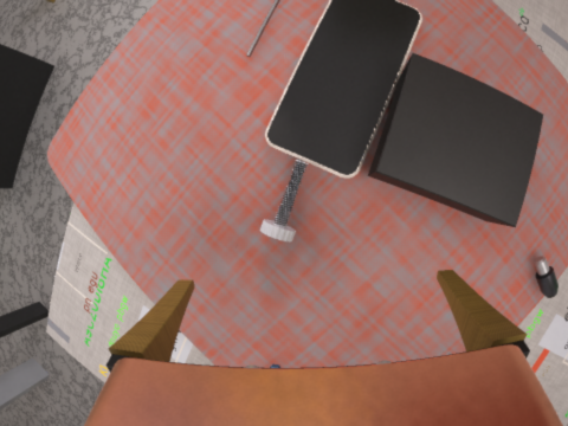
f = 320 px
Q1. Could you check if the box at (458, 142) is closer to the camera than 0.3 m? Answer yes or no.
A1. yes

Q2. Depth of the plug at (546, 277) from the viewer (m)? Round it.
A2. 0.19

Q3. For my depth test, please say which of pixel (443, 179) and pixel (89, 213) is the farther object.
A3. pixel (89, 213)

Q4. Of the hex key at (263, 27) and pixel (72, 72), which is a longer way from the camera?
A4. pixel (72, 72)

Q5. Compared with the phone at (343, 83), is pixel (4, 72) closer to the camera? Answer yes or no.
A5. no

